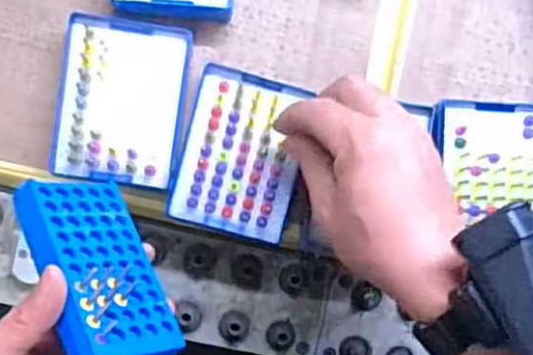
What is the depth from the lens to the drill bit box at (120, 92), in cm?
45.7
